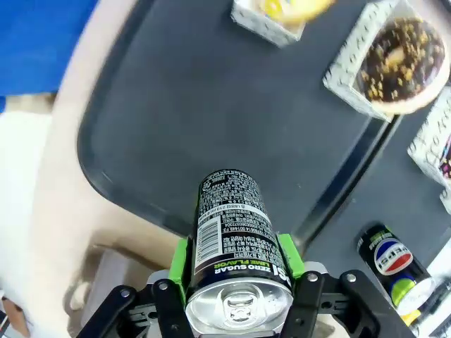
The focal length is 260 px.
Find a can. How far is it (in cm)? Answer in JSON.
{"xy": [238, 293], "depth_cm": 9.5}
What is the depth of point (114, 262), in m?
0.287
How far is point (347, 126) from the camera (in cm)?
23.8
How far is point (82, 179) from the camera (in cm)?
24.9
